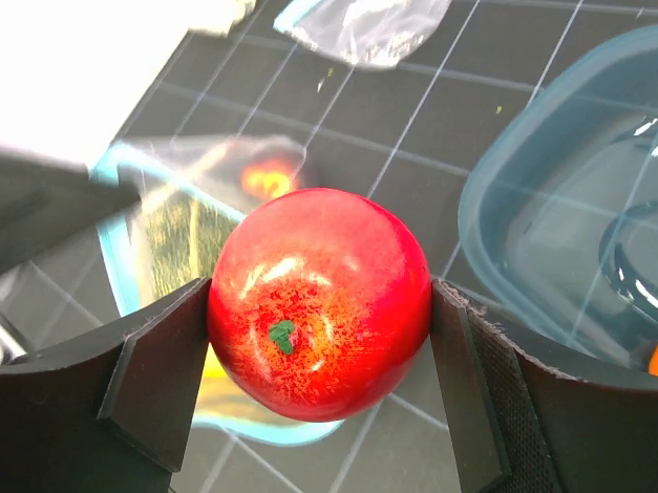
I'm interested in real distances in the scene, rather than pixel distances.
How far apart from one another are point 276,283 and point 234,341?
0.069 feet

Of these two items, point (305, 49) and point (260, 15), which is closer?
point (305, 49)

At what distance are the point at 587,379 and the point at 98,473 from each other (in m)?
0.09

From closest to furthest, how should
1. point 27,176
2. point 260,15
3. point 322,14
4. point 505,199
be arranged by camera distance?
point 27,176 < point 505,199 < point 322,14 < point 260,15

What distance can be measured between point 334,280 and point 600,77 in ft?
1.02

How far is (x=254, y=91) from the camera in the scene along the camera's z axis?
542 mm

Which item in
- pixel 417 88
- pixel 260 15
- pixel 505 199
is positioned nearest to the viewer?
pixel 505 199

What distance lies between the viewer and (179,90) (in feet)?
1.97

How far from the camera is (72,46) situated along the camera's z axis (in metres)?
0.57

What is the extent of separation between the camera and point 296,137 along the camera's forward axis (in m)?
0.49

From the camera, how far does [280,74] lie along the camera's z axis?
0.54 m

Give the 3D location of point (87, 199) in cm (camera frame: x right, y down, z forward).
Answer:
(-10.6, -2.0, 17.8)

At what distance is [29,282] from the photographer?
0.57 m

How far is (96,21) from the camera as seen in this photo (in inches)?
23.01

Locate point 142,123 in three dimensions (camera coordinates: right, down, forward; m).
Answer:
(-0.277, -0.183, 0.604)

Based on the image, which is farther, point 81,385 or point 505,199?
point 505,199

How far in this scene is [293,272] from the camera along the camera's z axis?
0.11 m

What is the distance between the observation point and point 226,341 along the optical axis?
118 millimetres

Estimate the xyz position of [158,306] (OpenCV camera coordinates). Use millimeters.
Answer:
(-47, 17, 112)

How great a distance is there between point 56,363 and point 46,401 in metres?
0.01

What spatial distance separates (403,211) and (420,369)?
0.15 metres

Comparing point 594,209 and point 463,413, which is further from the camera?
point 594,209

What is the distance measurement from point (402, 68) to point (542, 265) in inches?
10.68
